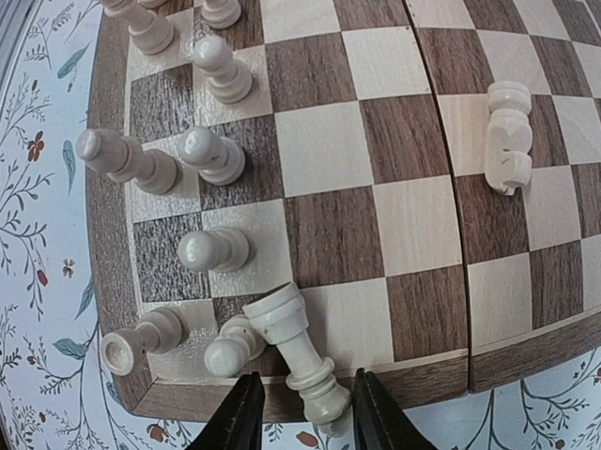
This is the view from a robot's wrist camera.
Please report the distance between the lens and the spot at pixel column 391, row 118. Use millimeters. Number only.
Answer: 104
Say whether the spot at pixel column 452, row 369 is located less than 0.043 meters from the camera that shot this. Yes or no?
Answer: No.
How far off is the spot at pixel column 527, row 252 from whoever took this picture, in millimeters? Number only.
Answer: 97
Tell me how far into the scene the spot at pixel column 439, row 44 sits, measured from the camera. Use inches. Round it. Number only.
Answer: 4
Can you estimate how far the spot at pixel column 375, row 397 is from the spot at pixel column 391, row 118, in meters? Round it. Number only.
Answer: 0.09
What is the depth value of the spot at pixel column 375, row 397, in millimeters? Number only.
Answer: 75
